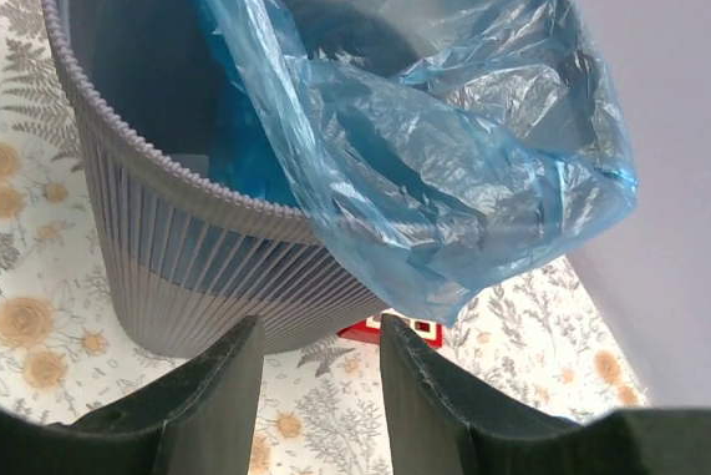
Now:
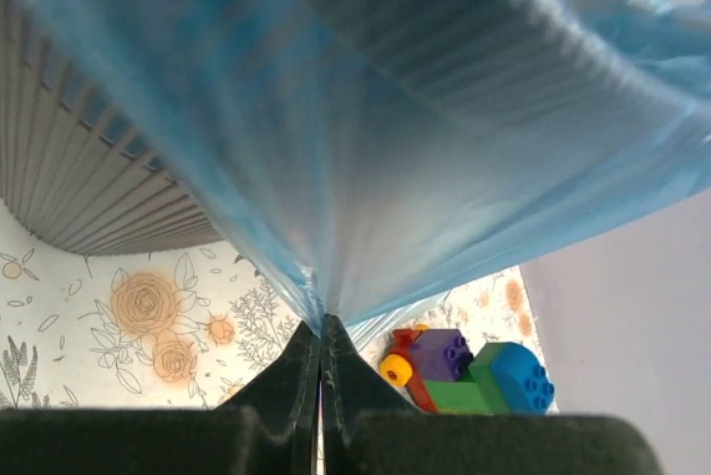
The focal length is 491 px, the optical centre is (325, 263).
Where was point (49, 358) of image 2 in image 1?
hidden
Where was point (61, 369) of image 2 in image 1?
hidden
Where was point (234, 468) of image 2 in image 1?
on the gripper
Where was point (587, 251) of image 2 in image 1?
[680, 311]
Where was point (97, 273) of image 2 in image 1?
hidden
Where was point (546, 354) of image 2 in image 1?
hidden
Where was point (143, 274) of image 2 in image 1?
hidden
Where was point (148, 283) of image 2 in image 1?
hidden
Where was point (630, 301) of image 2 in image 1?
out of view
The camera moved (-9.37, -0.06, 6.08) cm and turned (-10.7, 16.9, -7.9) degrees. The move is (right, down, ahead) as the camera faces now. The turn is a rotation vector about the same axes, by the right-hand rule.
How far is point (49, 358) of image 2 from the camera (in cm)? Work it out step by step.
In image 1: hidden, so can't triangulate
Depth: about 27.5 cm
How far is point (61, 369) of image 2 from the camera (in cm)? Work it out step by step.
In image 1: hidden, so can't triangulate
Depth: about 27.8 cm
